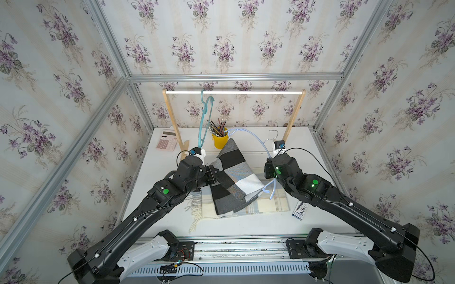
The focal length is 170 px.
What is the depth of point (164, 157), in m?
1.086
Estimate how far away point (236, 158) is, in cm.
78.8
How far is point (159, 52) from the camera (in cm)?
89.1
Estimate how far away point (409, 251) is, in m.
0.377
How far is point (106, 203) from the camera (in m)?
0.817
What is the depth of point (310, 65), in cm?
95.2
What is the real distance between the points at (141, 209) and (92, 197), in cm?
46.3
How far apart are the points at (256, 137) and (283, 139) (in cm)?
25.9
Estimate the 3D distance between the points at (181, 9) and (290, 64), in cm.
59.5
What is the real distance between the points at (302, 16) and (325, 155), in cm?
78.8
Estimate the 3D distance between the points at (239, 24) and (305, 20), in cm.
30.0
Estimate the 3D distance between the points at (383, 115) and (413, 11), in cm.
38.9
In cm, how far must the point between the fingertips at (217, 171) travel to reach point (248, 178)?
13.0
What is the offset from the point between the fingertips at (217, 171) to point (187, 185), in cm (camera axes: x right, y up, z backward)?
-8.3, -1.2, 18.0
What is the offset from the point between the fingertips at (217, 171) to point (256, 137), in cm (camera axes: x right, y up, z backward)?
17.0, 14.6, -7.1
